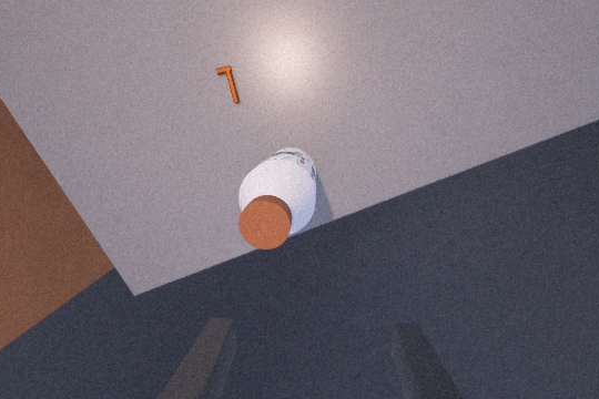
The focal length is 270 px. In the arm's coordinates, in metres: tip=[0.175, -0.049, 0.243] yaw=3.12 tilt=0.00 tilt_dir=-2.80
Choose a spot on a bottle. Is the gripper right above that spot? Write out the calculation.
Bottle: at (270, 211)
Where the gripper would land: (315, 182)
Error right in the image ≈ -0.025 m
Error up in the image ≈ 0.020 m (measured in the arm's xy plane; from this camera angle, the point appears below the landing spot)
Image right, in the arm's axes = (cos(yaw), sin(yaw)) = (cos(3.12), sin(3.12)) = (-1.000, 0.022)
Image up, in the arm's axes = (-sin(yaw), cos(yaw)) = (-0.022, -1.000)
Move = error right × image right + error up × image up = -0.025 × (-1.000, 0.022) + 0.020 × (-0.022, -1.000) = (0.025, -0.021) m
Goal = tip + move = (0.175, -0.049) + (0.025, -0.021) = (0.200, -0.070) m
Distance to move = √(0.025² + (-0.021)²) = 0.033 m
Lined up (within 0.02 m)? 0.033 ≥ 0.02, so no
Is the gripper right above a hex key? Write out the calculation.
Hex key: at (230, 80)
Where the gripper would land: (315, 182)
Error right in the image ≈ -0.093 m
Error up in the image ≈ 0.111 m
Image right, in the arm's axes = (cos(yaw), sin(yaw)) = (cos(3.12), sin(3.12)) = (-1.000, 0.022)
Image up, in the arm's axes = (-sin(yaw), cos(yaw)) = (-0.022, -1.000)
Move = error right × image right + error up × image up = -0.093 × (-1.000, 0.022) + 0.111 × (-0.022, -1.000) = (0.091, -0.113) m
Goal = tip + move = (0.175, -0.049) + (0.091, -0.113) = (0.266, -0.162) m
Distance to move = √(0.091² + (-0.113)²) = 0.145 m
Lined up (within 0.02 m)? 0.145 ≥ 0.02, so no
